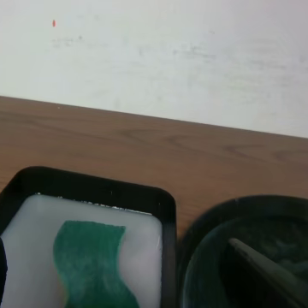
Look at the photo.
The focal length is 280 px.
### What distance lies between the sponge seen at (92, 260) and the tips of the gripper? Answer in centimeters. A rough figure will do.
Around 16 centimeters to the sponge seen at (92, 260).

